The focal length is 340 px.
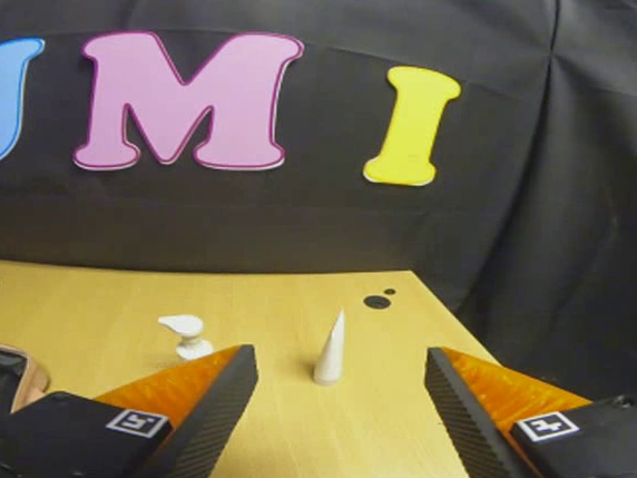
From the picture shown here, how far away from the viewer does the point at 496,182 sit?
0.716 m

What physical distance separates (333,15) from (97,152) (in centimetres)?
48.0

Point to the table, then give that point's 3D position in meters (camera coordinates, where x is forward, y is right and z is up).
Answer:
(291,471), at (0.300, -0.038, -0.311)

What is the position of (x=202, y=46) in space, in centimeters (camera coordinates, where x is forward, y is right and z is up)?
(41.9, -19.0, 34.5)

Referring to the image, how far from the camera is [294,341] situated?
0.544 metres

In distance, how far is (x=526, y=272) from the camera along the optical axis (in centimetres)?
78.0

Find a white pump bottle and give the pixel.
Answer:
(187, 335)

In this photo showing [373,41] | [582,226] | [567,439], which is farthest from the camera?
[582,226]

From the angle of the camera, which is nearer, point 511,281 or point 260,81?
point 260,81

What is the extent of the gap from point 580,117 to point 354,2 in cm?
64.4

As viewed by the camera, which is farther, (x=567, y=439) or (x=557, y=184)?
(x=557, y=184)

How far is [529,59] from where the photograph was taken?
21.25 inches

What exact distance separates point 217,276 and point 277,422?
0.395 meters

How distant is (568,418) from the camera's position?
0.060 m

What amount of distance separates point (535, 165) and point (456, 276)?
41.3 cm

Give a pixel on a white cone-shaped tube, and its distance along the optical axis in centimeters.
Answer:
[331,349], 43.2 centimeters

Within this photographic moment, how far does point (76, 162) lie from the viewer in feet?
1.523

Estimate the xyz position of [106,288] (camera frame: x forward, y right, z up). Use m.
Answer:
(0.585, -0.443, -0.113)

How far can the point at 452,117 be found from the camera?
0.595 meters

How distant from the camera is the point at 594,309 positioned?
2.025ft
